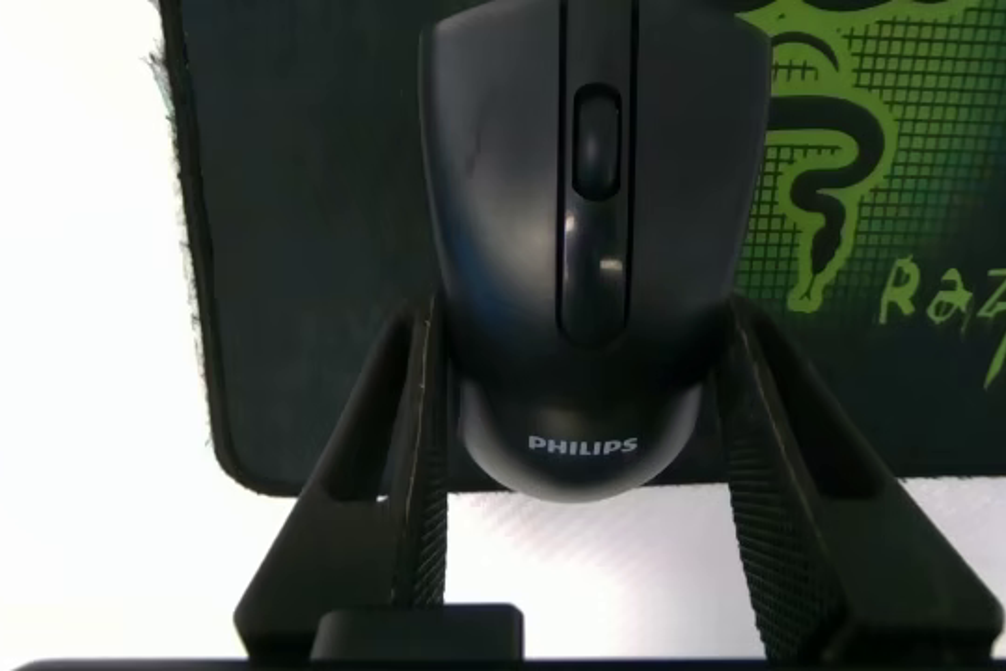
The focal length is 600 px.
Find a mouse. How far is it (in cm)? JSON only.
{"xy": [597, 95], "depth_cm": 8.8}
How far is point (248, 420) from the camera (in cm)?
16.0
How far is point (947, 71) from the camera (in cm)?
15.1
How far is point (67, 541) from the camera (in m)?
0.166
